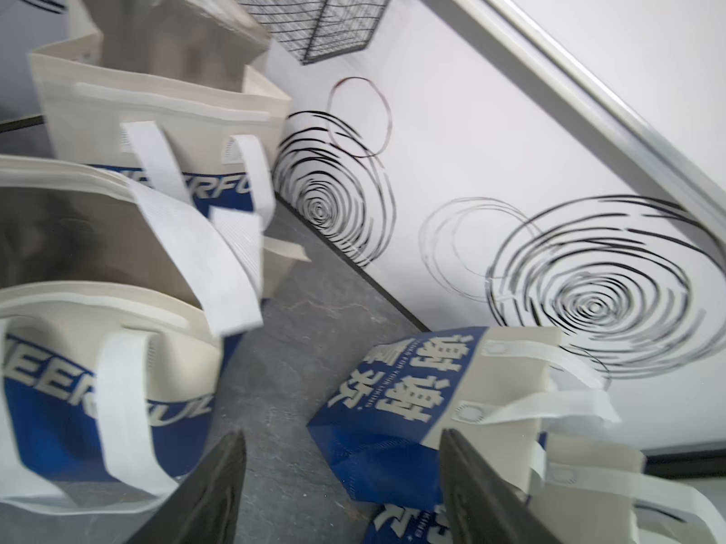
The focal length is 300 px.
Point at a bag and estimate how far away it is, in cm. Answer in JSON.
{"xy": [462, 378], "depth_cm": 32.8}
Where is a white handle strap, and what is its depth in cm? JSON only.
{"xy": [674, 497], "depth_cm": 24.5}
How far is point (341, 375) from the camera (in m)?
0.488
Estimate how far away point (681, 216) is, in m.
0.379
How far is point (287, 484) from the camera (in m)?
0.379
